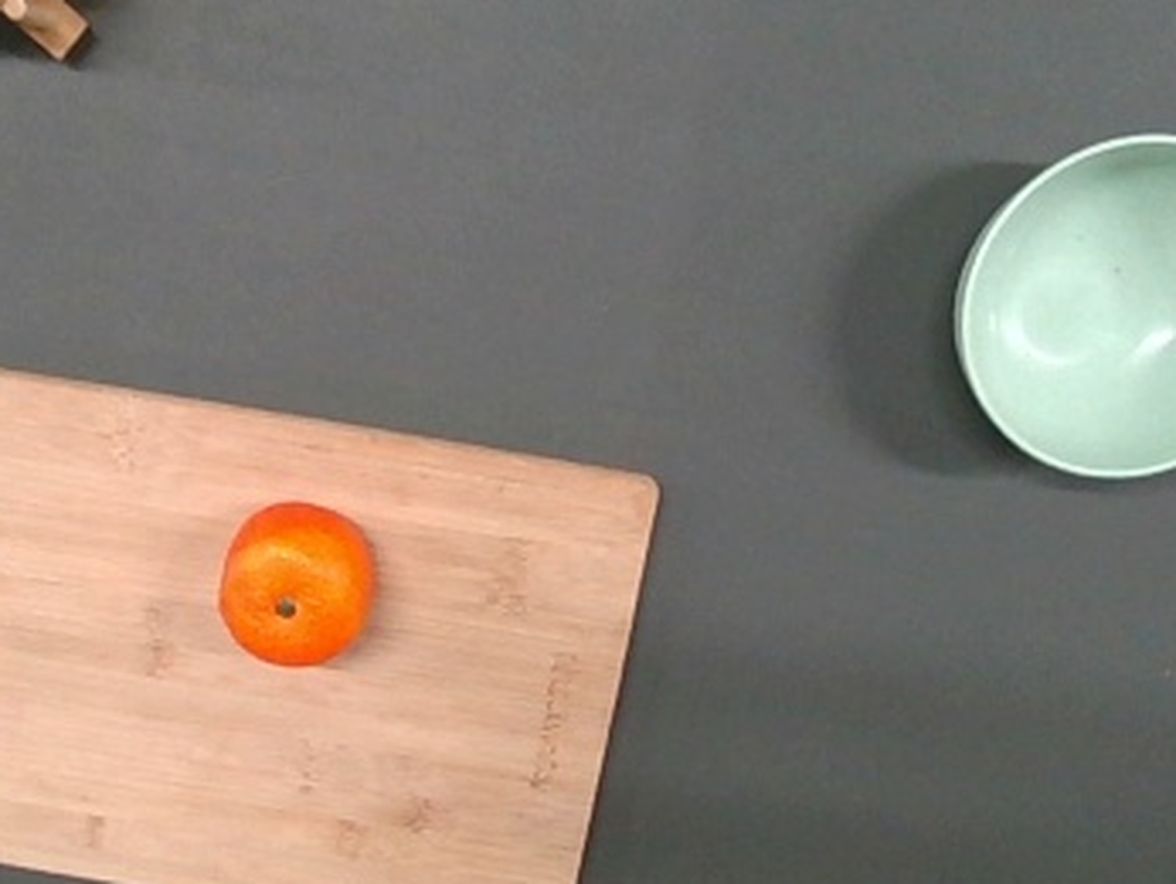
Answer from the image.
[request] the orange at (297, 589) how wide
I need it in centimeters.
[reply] roughly 6.2 cm
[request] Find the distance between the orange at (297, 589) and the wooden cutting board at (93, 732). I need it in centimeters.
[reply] roughly 14.9 cm
